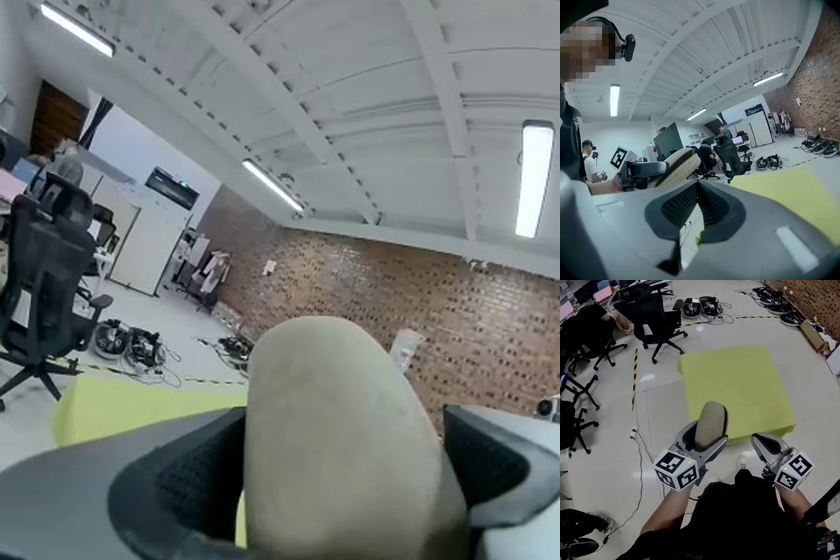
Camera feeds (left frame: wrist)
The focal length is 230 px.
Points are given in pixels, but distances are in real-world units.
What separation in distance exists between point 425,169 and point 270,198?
3.06 meters

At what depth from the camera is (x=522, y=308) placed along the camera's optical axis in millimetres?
1513

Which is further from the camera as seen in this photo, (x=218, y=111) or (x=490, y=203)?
(x=218, y=111)

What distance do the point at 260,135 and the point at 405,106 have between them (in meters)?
2.11

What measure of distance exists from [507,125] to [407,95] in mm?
801

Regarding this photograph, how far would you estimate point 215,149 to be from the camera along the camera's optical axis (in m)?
3.65

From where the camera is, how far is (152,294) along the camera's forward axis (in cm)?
462.0

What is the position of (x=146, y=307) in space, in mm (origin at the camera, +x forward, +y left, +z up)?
(3711, 2186, -413)

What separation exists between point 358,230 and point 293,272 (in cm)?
136.6

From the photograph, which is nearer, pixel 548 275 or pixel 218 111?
pixel 548 275

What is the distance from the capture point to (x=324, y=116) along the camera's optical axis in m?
2.13

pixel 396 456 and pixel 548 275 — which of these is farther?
pixel 548 275

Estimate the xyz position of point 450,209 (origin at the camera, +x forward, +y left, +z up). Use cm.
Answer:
(224.7, -199.2, 91.5)

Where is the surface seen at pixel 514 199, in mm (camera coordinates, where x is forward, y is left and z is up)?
(1462, -2199, 864)

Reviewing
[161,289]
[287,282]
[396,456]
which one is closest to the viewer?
[396,456]

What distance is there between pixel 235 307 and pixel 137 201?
2807 mm

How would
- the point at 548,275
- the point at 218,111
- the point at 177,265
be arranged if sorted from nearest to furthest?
the point at 548,275, the point at 218,111, the point at 177,265

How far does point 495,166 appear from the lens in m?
1.36

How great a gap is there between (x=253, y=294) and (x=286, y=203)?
1.96 metres

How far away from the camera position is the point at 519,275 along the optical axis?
163.3 centimetres

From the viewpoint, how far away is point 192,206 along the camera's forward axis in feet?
24.48

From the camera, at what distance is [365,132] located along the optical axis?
2.02 meters

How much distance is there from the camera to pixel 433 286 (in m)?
2.34
